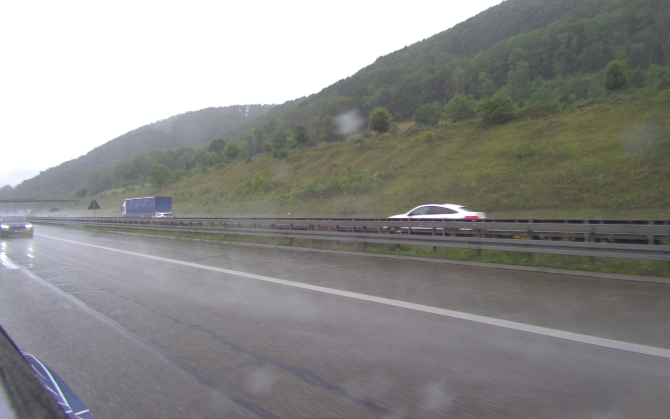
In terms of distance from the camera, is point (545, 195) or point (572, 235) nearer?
point (572, 235)

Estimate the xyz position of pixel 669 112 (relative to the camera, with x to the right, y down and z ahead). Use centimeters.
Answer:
(3610, -990, 3705)

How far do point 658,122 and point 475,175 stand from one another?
18400 millimetres

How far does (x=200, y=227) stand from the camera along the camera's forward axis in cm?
2065

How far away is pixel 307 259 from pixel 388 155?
47.2 m

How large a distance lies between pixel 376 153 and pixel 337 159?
951 centimetres

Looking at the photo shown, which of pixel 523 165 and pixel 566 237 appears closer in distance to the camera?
pixel 566 237

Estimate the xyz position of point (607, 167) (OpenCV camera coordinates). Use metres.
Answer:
(24.23, -3.42, 30.35)

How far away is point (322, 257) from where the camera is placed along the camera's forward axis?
1369 centimetres

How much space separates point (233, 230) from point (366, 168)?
42.5m

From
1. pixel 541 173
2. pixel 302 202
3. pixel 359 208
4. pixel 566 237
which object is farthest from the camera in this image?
pixel 302 202

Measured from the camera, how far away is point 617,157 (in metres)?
32.0

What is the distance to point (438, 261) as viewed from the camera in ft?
33.6

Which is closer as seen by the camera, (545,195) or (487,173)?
(545,195)

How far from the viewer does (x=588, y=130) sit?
130 ft

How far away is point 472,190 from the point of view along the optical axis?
3516 cm

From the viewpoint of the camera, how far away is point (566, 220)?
978 cm

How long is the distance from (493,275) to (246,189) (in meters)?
63.6

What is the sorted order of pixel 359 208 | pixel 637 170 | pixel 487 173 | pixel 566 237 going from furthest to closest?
pixel 359 208, pixel 487 173, pixel 637 170, pixel 566 237

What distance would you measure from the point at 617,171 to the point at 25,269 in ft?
125

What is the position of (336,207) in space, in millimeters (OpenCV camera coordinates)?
(930, -106, 44809)

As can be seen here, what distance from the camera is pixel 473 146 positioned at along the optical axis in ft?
159

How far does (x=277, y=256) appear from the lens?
15.4 m
